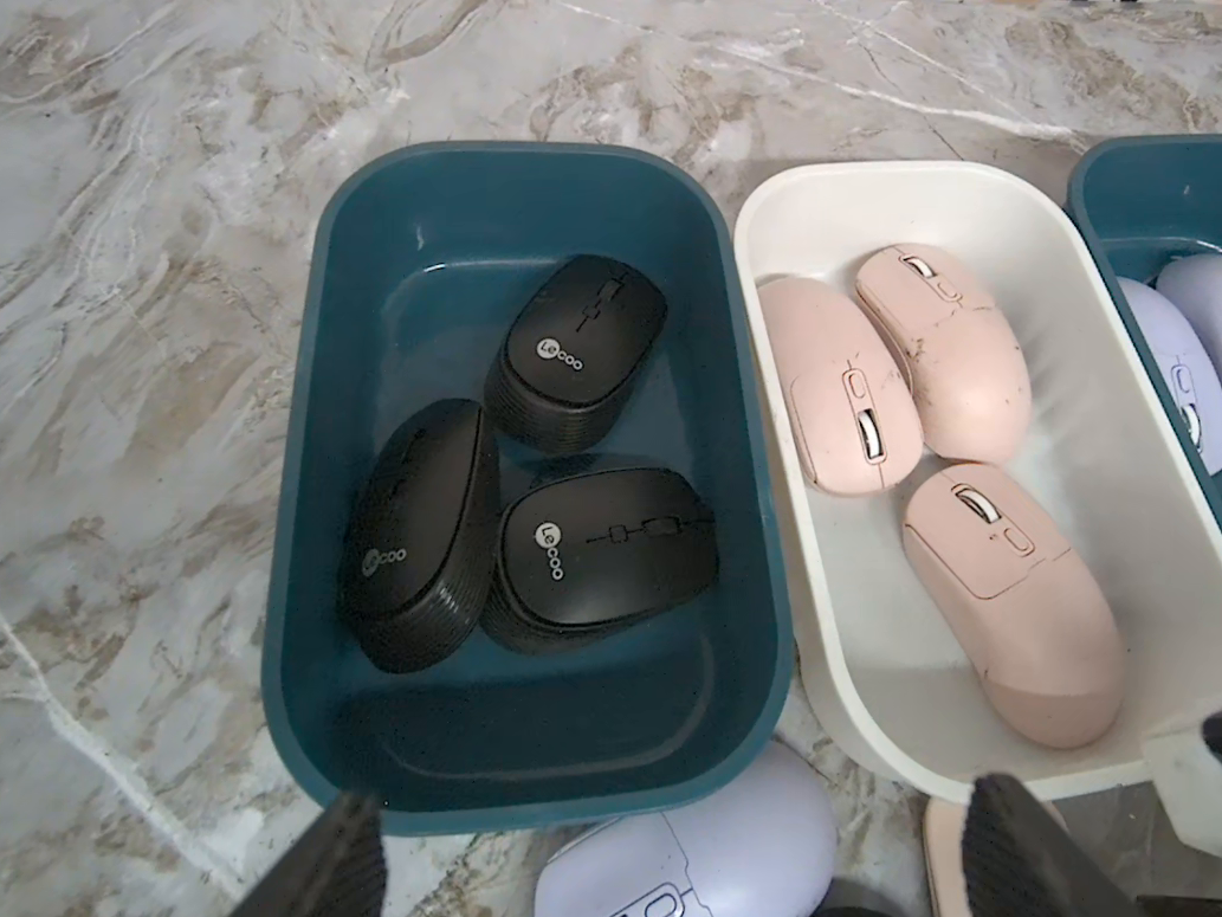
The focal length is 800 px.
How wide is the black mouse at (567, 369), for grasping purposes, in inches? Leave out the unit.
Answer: 2.2
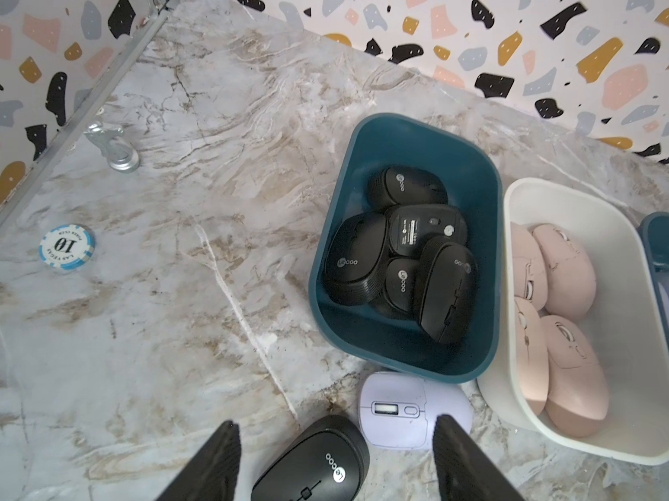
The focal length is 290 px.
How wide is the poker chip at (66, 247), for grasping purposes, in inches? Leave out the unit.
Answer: 1.8
